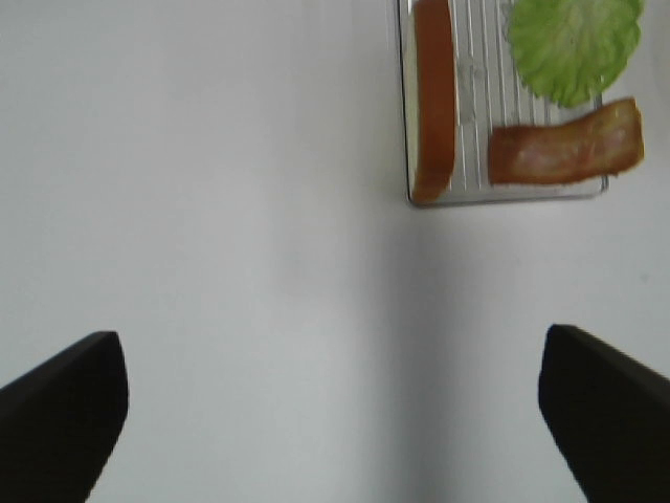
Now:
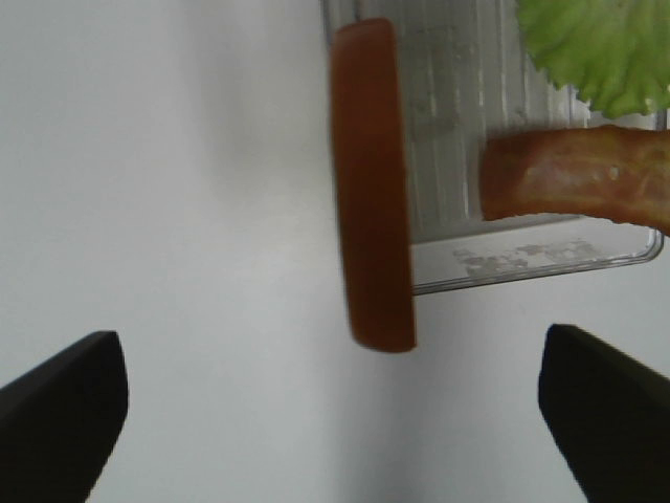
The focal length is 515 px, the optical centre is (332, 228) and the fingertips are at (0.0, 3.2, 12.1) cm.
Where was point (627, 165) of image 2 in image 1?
[583, 139]
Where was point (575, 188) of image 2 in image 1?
[551, 166]
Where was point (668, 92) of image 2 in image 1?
[600, 82]
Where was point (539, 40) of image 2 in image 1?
[525, 67]
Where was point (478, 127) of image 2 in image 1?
[487, 122]
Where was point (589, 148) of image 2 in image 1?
[559, 137]
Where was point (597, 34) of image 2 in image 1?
[559, 61]
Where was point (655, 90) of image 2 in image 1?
[593, 83]
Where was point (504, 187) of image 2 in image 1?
[504, 162]
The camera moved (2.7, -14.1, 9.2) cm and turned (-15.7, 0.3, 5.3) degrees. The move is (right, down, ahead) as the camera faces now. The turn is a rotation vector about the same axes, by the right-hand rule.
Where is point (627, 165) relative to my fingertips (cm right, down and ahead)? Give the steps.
In image 1: (583, 139)
Lens distortion: small
Without the rotation = (583, 139) rotated by (15.7, -0.3, -5.3) degrees = (587, -43)
Shift in y = -43 − 165 = -208 px
Pixels from centre = -43 − 228 = -271 px
Depth = (focal length × move down − pixels from centre × move ahead) / shift = (515 × (-14.1) − (-271) × 9.2) / (-208) = (-7261.5 − (-2493.2)) / (-208) = -4768.3 / (-208) = 22.9 cm
Right of the camera ≈ 12.9 cm
Down from the camera ≈ -2.8 cm
Offset = (right, down, depth) − fingertips = (12.9, -2.8, 22.9) − (0.0, 3.2, 12.1) = (12.9, -6.0, 10.8) cm
Would closing now pinch that exact spot? no
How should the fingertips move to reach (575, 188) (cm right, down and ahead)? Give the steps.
In image 1: (551, 166)
Lens distortion: small
Without the rotation = (551, 166) rotated by (15.7, -0.3, -5.3) degrees = (551, -8)
Shift in y = -8 − 188 = -196 px
Pixels from centre = -8 − 228 = -236 px
Depth = (focal length × move down − pixels from centre × move ahead) / shift = (515 × (-14.1) − (-236) × 9.2) / (-196) = (-7261.5 − (-2171.2)) / (-196) = -5090.3 / (-196) = 26.0 cm
Right of the camera ≈ 12.1 cm
Down from the camera ≈ -2.0 cm
Offset = (right, down, depth) − fingertips = (12.1, -2.0, 26.0) − (0.0, 3.2, 12.1) = (12.1, -5.2, 13.9) cm
Would closing now pinch that exact spot? no
